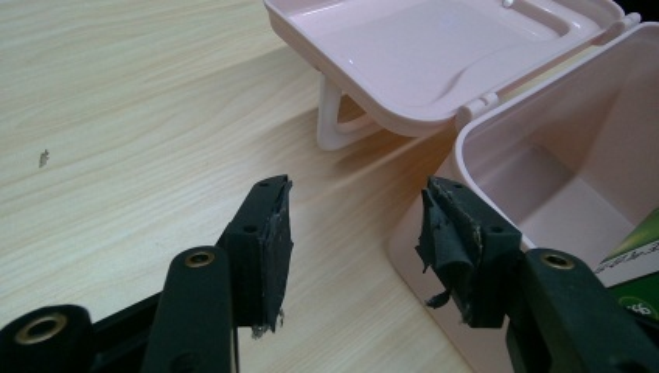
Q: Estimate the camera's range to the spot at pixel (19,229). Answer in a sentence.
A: Relative to the camera, the spot at pixel (19,229) sits at a depth of 8.9 inches.
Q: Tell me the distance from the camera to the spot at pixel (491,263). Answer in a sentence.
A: The spot at pixel (491,263) has a depth from the camera of 3.0 inches.
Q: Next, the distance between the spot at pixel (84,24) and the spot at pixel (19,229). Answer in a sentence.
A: Measured point to point, the spot at pixel (84,24) and the spot at pixel (19,229) are 8.4 inches apart.
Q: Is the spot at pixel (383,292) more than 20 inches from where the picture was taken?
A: No
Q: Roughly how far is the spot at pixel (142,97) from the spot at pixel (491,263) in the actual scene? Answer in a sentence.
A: As the crow flies, the spot at pixel (142,97) to the spot at pixel (491,263) is 12.2 inches.
